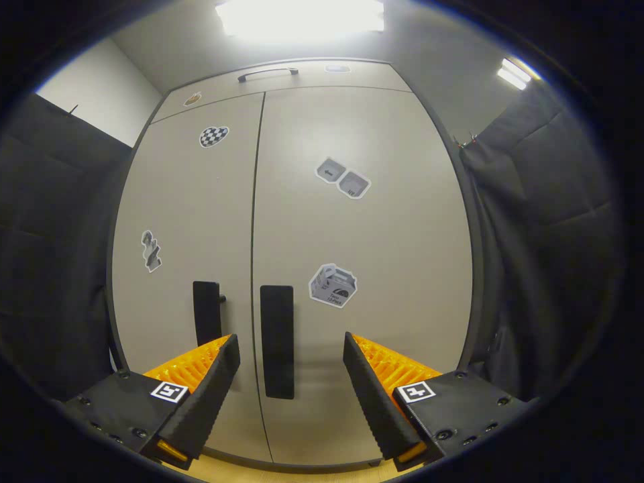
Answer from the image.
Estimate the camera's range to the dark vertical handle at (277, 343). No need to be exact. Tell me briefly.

Around 177 millimetres.

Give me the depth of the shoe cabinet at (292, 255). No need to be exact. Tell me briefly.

Maybe 218 millimetres.

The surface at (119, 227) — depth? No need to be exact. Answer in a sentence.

I'd say 226 millimetres.

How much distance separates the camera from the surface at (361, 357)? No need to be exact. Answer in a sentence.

The camera is 110 millimetres from the surface at (361, 357).

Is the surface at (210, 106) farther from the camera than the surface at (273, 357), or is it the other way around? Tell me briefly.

Farther: the surface at (210, 106)

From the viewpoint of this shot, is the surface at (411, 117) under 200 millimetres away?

no

